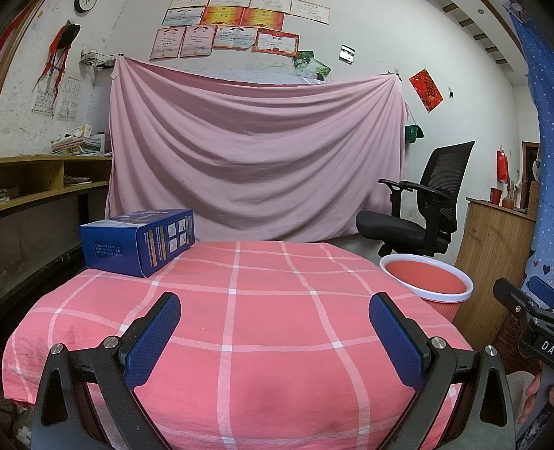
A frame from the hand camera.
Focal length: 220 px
In the depth comparison of point (230, 382) and point (270, 419), the closer one is point (270, 419).
In the depth comparison of point (89, 270) and point (406, 197), the closer one is point (89, 270).
In the depth comparison of point (260, 383) and point (318, 111), the closer one is point (260, 383).
The actual distance between point (213, 156) and point (260, 383) is close to 110 centimetres.
The estimated depth of point (213, 156) from the camera is 108 centimetres.
The estimated distance from point (318, 111) to point (270, 419) is 132 centimetres.
As the crow flies, point (230, 382) to point (406, 197) is 162 centimetres.
